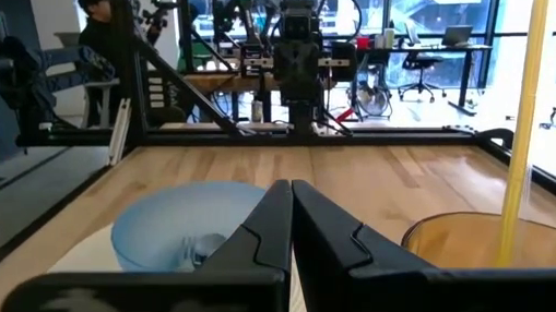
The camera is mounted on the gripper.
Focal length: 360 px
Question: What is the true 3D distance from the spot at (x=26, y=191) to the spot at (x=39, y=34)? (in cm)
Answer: 187.3 cm

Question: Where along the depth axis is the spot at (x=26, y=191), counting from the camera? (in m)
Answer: 2.243 m

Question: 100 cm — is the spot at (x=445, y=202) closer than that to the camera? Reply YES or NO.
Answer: YES

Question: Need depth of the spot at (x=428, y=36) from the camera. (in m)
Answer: 4.193 m

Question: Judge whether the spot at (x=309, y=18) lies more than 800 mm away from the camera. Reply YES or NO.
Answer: NO

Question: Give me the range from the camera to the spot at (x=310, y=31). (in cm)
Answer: 57.2 cm

